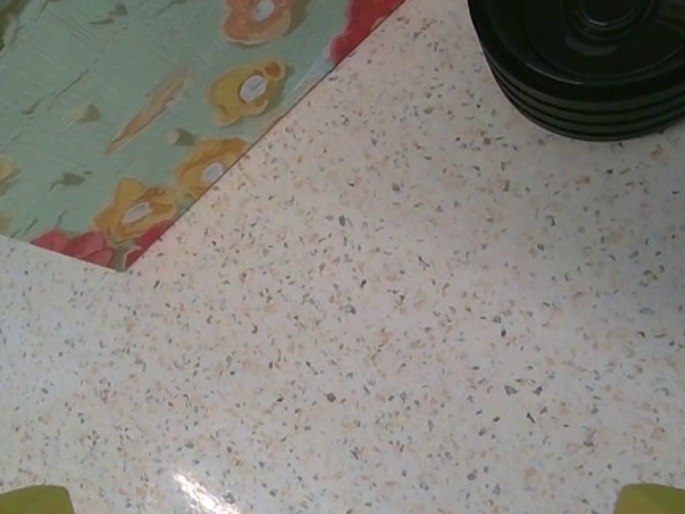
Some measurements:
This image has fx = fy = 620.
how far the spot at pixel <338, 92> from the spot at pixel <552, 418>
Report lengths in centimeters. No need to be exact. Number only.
16
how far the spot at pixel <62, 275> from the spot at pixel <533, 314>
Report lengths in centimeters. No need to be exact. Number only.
23
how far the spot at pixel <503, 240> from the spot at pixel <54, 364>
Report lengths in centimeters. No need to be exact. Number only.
22
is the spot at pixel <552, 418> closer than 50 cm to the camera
Yes.
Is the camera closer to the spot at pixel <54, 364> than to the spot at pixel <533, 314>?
No.
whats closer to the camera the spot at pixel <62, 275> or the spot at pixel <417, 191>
spot at pixel <417, 191>
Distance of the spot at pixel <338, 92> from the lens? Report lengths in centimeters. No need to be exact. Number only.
28
